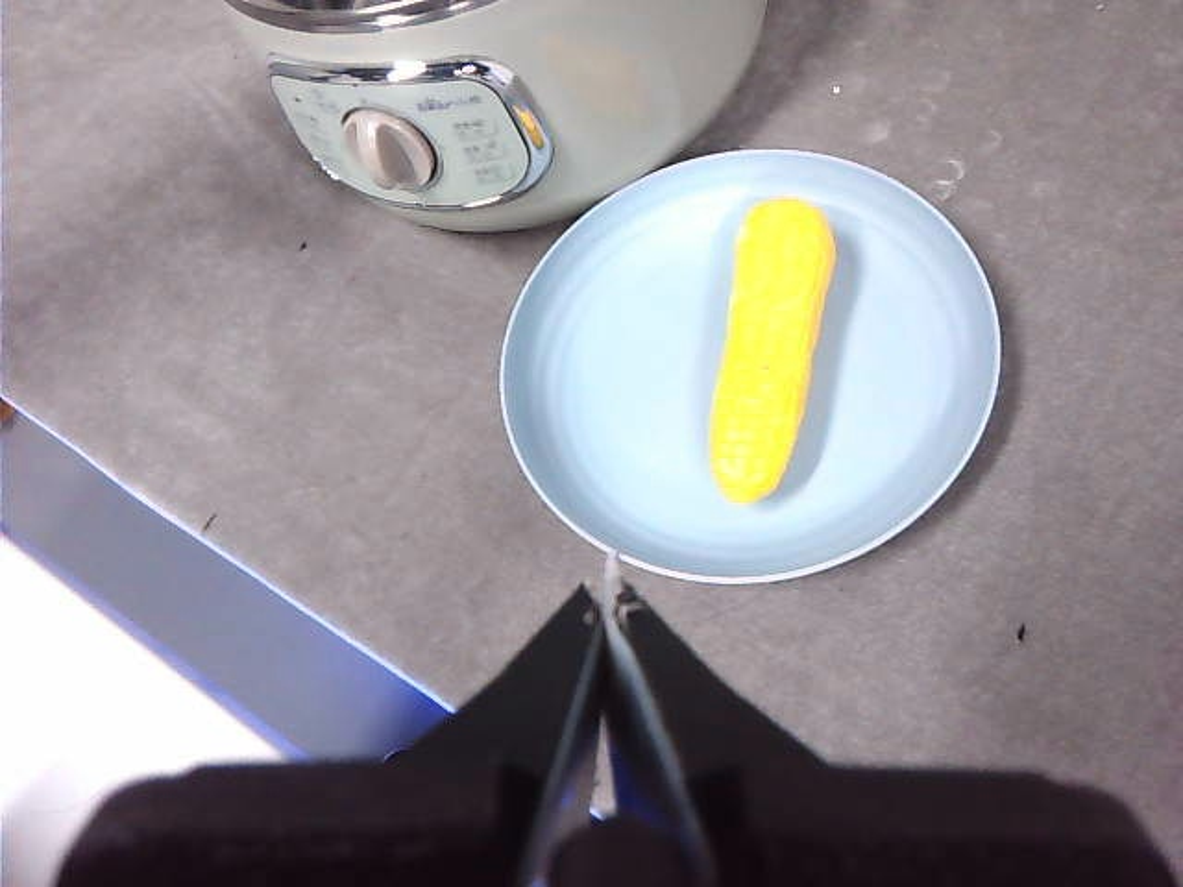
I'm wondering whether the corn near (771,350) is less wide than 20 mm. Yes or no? no
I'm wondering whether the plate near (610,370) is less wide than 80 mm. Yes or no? no
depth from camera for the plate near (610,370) Looks like 369 mm.
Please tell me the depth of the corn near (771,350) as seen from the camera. 322 mm.
